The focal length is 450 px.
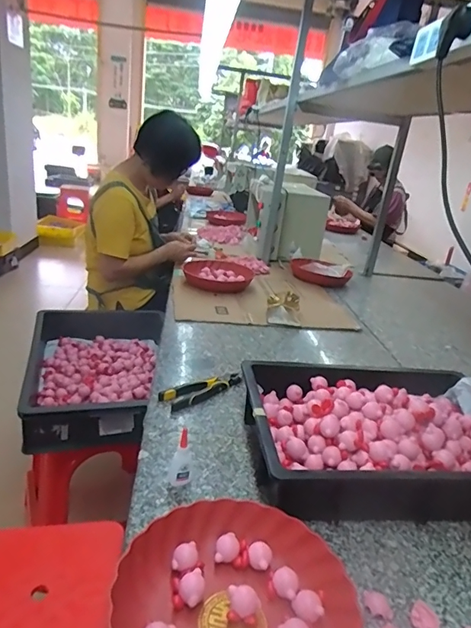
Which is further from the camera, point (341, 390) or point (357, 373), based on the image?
point (357, 373)

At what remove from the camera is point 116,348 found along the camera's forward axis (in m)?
1.401

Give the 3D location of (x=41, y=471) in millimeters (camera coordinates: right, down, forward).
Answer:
(-474, 384, 1093)

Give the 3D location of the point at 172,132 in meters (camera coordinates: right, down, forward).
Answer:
(-0.196, -0.567, 1.397)

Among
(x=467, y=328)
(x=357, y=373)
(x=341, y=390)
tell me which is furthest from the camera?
(x=467, y=328)

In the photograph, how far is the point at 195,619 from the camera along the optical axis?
0.460m

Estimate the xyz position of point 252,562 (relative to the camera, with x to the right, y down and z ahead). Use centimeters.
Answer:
(2.0, 28.7, 51.8)

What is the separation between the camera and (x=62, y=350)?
1406 mm

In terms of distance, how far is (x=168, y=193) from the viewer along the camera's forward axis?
2.841 metres

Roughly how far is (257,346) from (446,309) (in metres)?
0.871

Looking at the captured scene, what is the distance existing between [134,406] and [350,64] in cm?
86.9

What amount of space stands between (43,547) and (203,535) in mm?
390

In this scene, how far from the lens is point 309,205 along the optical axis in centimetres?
181.0

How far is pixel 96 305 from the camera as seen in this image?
165.7 centimetres

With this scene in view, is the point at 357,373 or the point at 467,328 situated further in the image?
the point at 467,328

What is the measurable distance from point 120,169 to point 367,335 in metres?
0.994

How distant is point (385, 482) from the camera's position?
0.585m

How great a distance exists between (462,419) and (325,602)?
0.424 metres

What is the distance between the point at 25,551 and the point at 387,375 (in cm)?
71.7

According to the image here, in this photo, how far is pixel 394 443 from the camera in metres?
0.658

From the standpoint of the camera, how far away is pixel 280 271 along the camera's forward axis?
173.6 centimetres

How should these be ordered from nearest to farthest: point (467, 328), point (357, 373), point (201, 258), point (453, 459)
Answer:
point (453, 459)
point (357, 373)
point (467, 328)
point (201, 258)

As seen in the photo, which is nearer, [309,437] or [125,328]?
[309,437]
